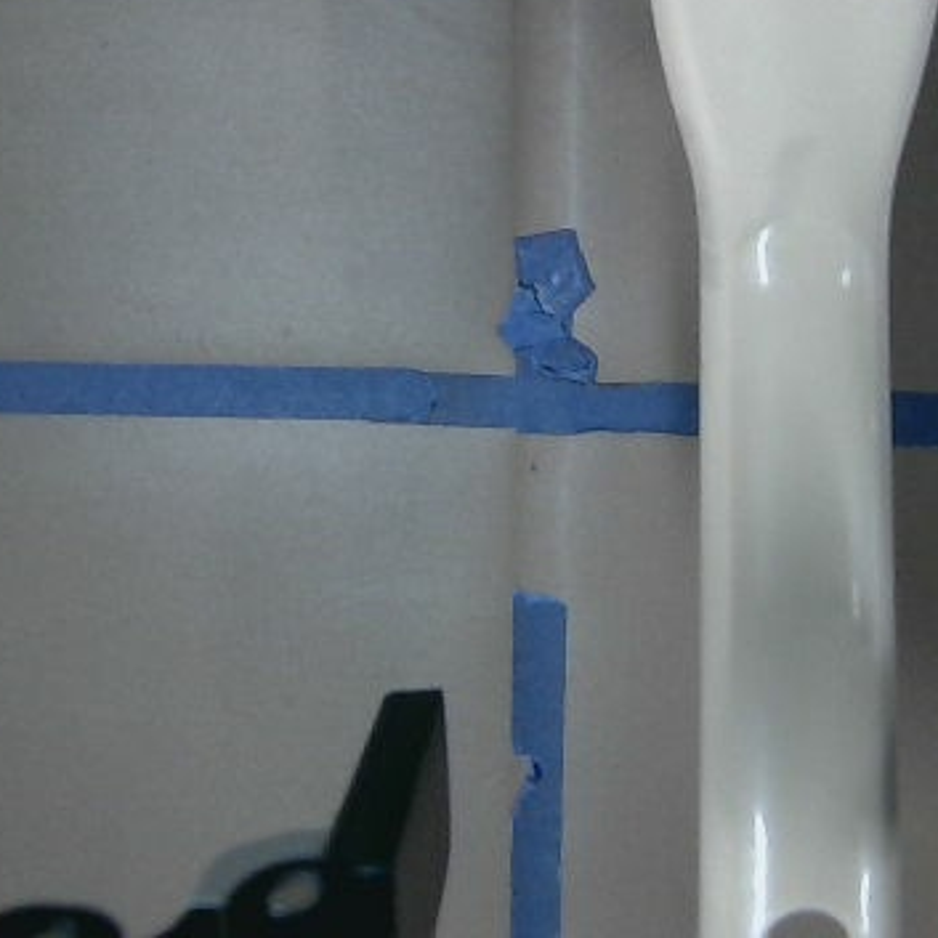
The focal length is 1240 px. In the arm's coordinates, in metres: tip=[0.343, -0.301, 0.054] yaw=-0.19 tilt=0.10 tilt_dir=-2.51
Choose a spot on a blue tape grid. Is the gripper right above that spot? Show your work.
Blue tape grid: pixel (530, 405)
Going straight down, the gripper lands at: (694, 730)
Offset right in the image: about -0.029 m
Offset up in the image: about 0.029 m
Image right, in the arm's axes = (cos(yaw), sin(yaw)) = (cos(-0.19), sin(-0.19)) = (0.982, -0.189)
Image up, in the arm's axes = (-sin(yaw), cos(yaw)) = (0.189, 0.982)
Move = offset right * image right + offset up * image up = -0.029 * (0.982, -0.189) + 0.029 * (0.189, 0.982) = (-0.023, 0.034) m
Goal = tip + move = (0.343, -0.301) + (-0.023, 0.034) = (0.320, -0.267) m
Distance to move = sqrt((-0.023)^2 + 0.034^2) = 0.041 m
Lined up (within 0.02 m)? 0.041 >= 0.02, so no
